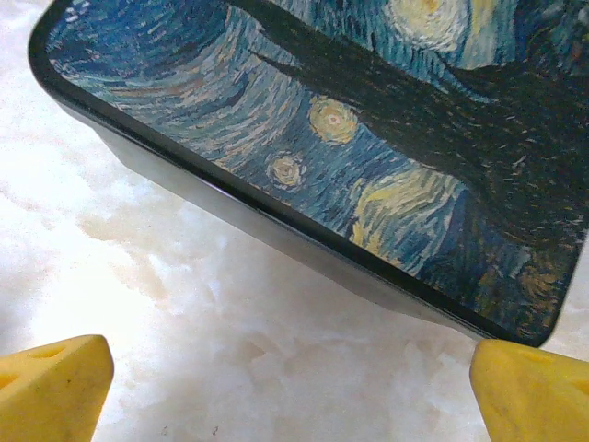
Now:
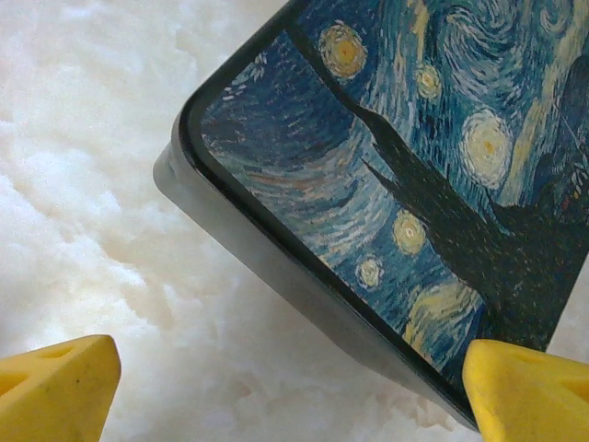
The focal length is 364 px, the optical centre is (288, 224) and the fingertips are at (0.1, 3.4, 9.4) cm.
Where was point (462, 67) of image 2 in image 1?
out of view
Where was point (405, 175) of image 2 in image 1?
[311, 57]
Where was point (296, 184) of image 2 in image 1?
[170, 91]
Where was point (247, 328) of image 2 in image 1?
[245, 286]
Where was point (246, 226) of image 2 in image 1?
[137, 150]
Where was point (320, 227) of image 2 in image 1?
[210, 131]
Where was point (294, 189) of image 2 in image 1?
[168, 96]
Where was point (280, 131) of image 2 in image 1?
[139, 40]
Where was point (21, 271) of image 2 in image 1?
[14, 262]
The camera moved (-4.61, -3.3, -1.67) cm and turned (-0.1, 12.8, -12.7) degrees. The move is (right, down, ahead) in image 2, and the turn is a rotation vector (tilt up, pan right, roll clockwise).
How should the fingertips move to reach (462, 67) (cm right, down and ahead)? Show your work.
In image 1: out of view, so can't triangulate
Estimated depth ≈ 13.8 cm
Right of the camera = (x − centre x) × depth / focal length = (462 − 288) × 13.8 / 364 = 6.6 cm
Down from the camera = (y − centre y) × depth / focal length = (67 − 224) × 13.8 / 364 = -6.0 cm
From the fingertips = (right, down, depth) − fingertips = (6.6, -6.0, 13.8) − (0.1, 3.4, 9.4) = (6.5, -9.4, 4.4) cm
Would the fingertips close on that exact spot? no
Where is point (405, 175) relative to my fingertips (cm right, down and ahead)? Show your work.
In image 1: (311, 57)
Lens distortion: small
Without the rotation = (311, 57) rotated by (0.1, -12.8, 12.7) degrees = (266, 56)
Shift in x = 266 − 405 = -139 px
Pixels from centre = 266 − 288 = -22 px
Depth = (focal length × move right − pixels from centre × move ahead) / shift = (364 × (-4.61) − (-22) × (-1.67)) / (-139) = (-1678.04 − 36.74) / (-139) = -1714.78 / (-139) = 12.3 cm
Right of the camera = (x − centre x) × depth / focal length = (405 − 288) × 12.3 / 364 = 4.0 cm
Down from the camera = (y − centre y) × depth / focal length = (175 − 224) × 12.3 / 364 = -1.7 cm
From the fingertips = (right, down, depth) − fingertips = (4.0, -1.7, 12.3) − (0.1, 3.4, 9.4) = (3.9, -5.1, 2.9) cm
Would the fingertips close on that exact spot? no
